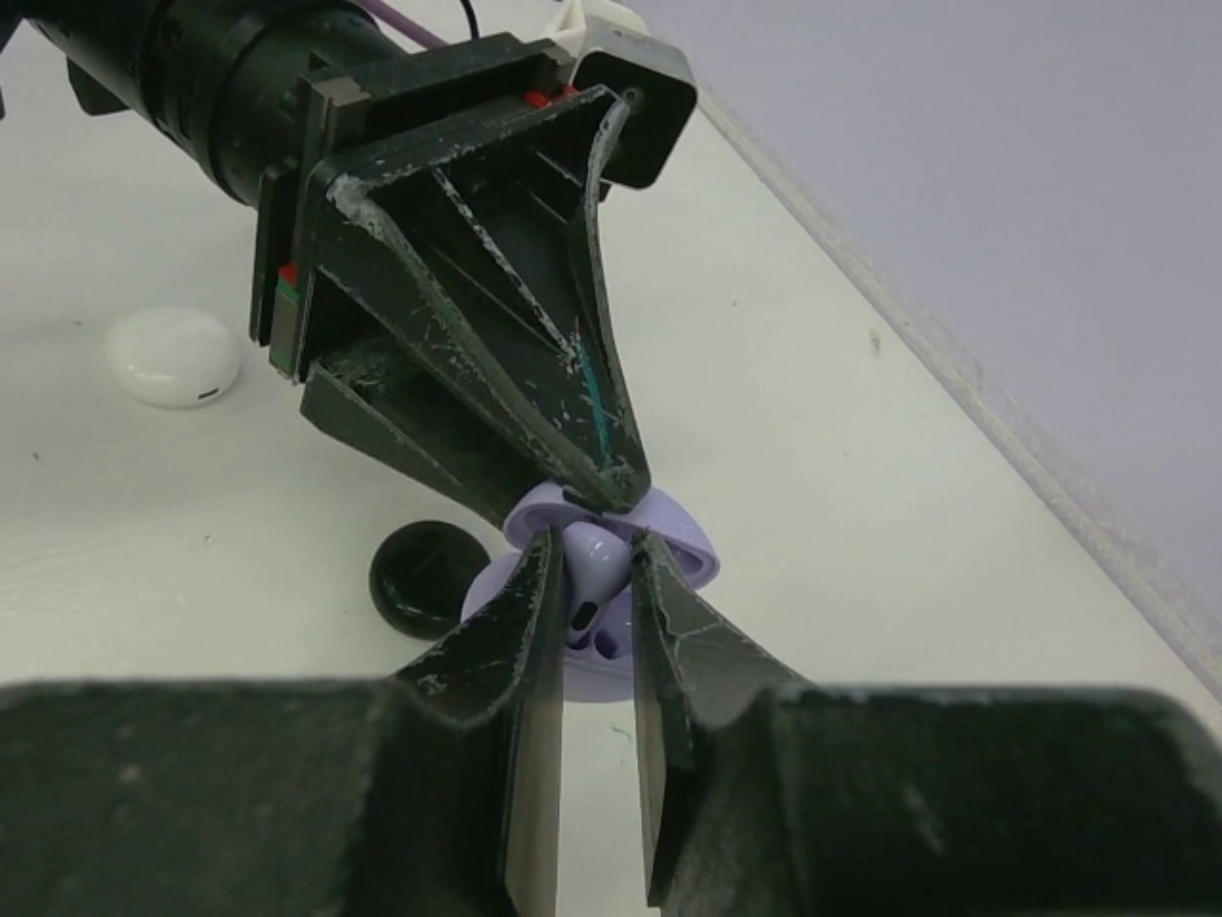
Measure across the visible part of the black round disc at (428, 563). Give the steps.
Physical size ≈ 4.6 cm
Endpoints: (397, 627), (448, 524)
Size in the image = √((448 − 397)² + (627 − 524)²) = 115 px
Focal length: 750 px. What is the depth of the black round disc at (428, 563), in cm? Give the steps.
Depth = focal length × physical size ÷ size in the image = 750 × 4.6 ÷ 115 = 30.0 cm
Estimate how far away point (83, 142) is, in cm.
36.6
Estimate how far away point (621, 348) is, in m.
0.44
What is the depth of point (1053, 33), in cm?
46.4
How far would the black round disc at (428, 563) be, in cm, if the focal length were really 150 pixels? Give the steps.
Depth = focal length × physical size ÷ size in the image = 150 × 4.6 ÷ 115 = 6.0 cm
